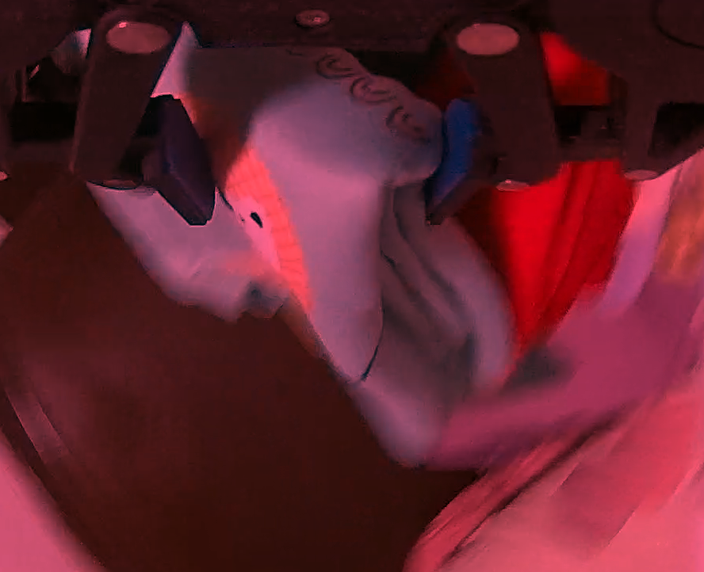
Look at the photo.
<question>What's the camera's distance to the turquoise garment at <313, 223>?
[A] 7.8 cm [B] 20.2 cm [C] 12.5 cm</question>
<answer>C</answer>
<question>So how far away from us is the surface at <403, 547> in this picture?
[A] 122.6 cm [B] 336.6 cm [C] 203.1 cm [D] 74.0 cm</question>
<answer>D</answer>
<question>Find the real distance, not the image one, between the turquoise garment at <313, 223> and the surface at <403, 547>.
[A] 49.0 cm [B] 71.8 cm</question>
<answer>B</answer>
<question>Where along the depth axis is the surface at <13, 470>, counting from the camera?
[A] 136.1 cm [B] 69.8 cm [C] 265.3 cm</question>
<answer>B</answer>
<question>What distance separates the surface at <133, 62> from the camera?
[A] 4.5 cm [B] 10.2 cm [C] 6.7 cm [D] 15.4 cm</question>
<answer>C</answer>
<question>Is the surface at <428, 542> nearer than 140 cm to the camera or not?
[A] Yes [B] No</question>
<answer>A</answer>
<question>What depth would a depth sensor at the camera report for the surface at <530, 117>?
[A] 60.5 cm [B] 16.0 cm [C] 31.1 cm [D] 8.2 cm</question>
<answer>D</answer>
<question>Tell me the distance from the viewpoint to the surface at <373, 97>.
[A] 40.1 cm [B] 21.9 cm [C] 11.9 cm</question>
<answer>C</answer>
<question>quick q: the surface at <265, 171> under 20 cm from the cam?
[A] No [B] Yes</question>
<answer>B</answer>
